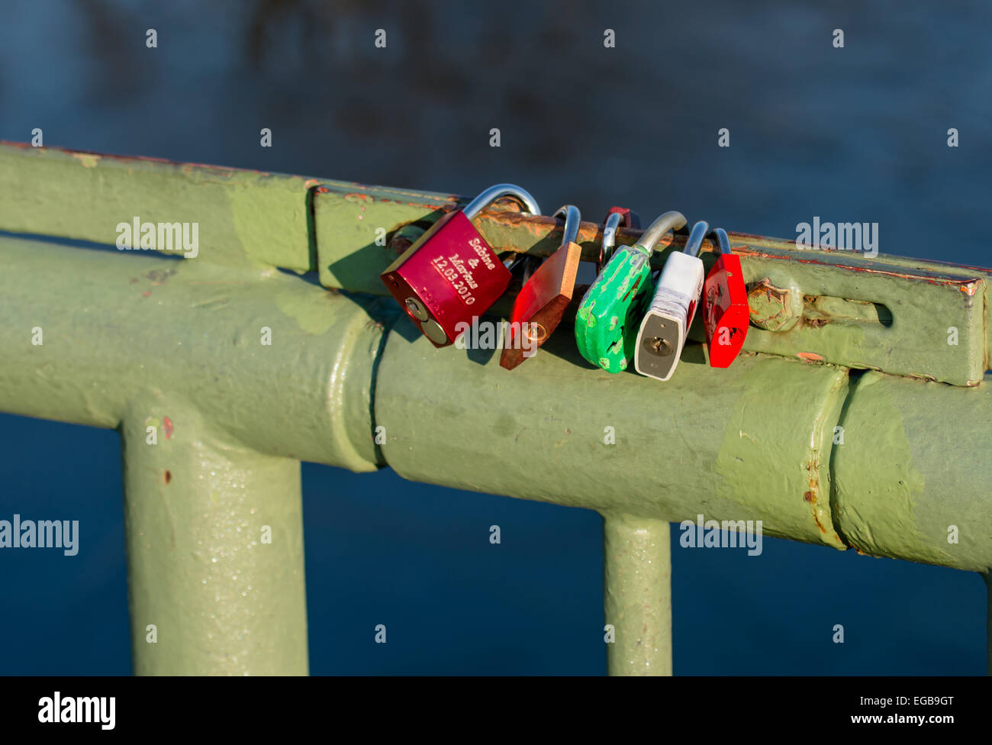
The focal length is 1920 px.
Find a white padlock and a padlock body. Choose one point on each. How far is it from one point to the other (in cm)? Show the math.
White padlock: at (671, 310), depth: about 66.1 cm
Padlock body: at (446, 278), depth: about 70.2 cm
Offset in the image plane: about 7.9 cm
Depth offset = 70.2 - 66.1 = 4.1 cm
Total distance = sqrt(offset in the image plane^2 + depth offset^2) = sqrt(7.9^2 + 4.1^2) = 8.9 cm
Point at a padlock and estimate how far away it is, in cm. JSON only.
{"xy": [542, 295], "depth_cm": 69.1}
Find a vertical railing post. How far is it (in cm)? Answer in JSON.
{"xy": [210, 550], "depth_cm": 75.8}
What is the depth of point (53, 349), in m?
0.752
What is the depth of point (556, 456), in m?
0.695
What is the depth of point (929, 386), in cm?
65.7
